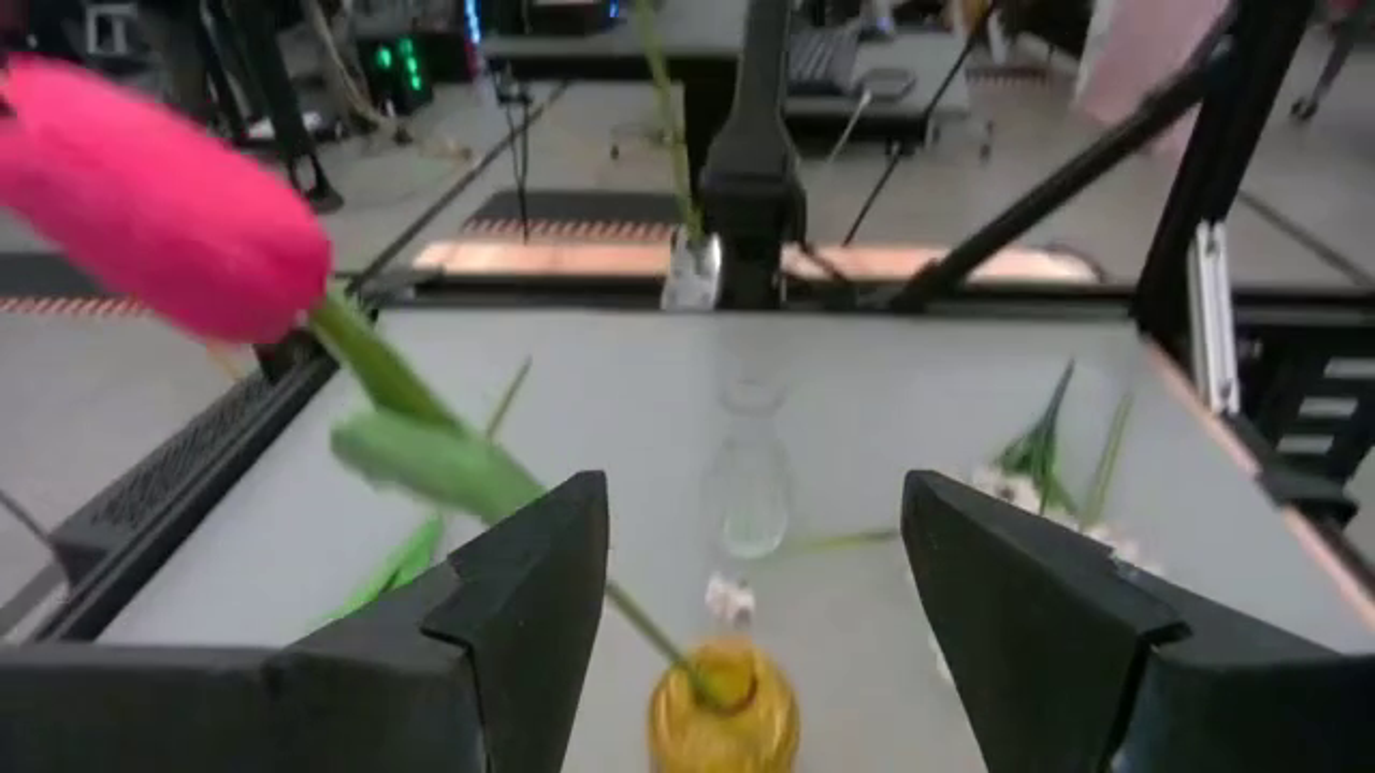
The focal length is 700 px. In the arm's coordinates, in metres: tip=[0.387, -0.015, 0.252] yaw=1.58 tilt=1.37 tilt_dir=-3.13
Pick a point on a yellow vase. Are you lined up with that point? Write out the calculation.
Yellow vase: at (737, 739)
Going straight down, the gripper lands: below the image
Gap right in the image ≈ 0.003 m
Gap up in the image ≈ 0.064 m
Image right, in the arm's axes = (cos(yaw), sin(yaw)) = (cos(1.58), sin(1.58)) = (-0.009, 1.000)
Image up, in the arm's axes = (-sin(yaw), cos(yaw)) = (-1.000, -0.009)
Move = gap right * image right + gap up * image up = 0.003 * (-0.009, 1.000) + 0.064 * (-1.000, -0.009) = (-0.064, 0.002) m
New position = tip + move = (0.387, -0.015) + (-0.064, 0.002) = (0.323, -0.013) m
Length of the move = sqrt((-0.064)^2 + 0.002^2) = 0.064 m
Lined up (within 0.02 m)? 0.064 >= 0.02, so no
